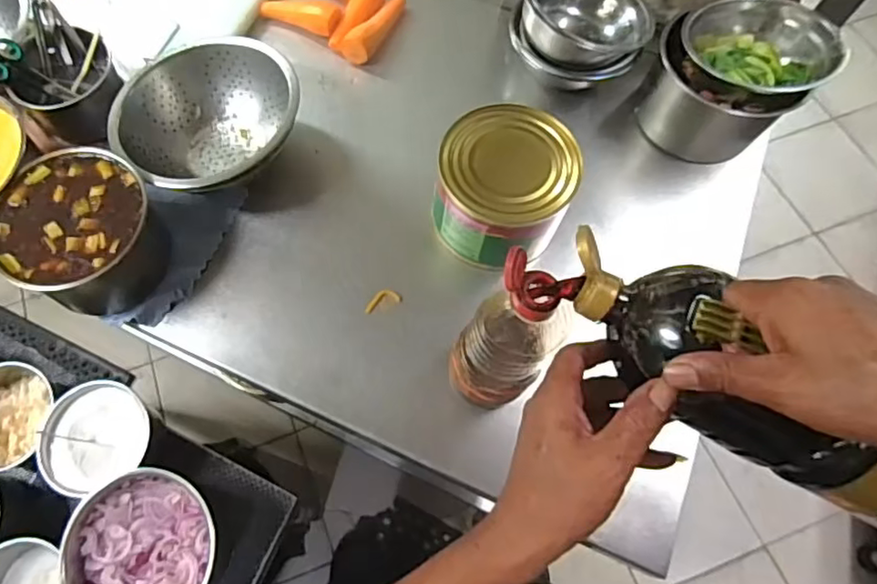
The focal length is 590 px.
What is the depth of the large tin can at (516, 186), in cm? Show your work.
Edge pixels: (501, 103), (500, 269)
Physical span ≈ 19.4 cm
Span in the image = √((501 − 500)² + (269 − 103)²) = 166 px
Depth = focal length × physical span ÷ span in the image = 590 × 19.4 ÷ 166 = 69.0 cm
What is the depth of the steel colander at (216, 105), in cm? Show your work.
Edge pixels: (109, 115), (297, 114)
Physical span ≈ 24.5 cm
Span in the image = √((297 − 109)² + (115 − 114)²) = 188 px
Depth = focal length × physical span ÷ span in the image = 590 × 24.5 ÷ 188 = 76.9 cm
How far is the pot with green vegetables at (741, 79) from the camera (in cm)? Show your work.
Edge pixels: (646, 140), (811, 9)
Physical span ≈ 26.2 cm
Span in the image = √((811 − 646)² + (140 − 9)²) = 211 px
Depth = focal length × physical span ÷ span in the image = 590 × 26.2 ÷ 211 = 73.3 cm
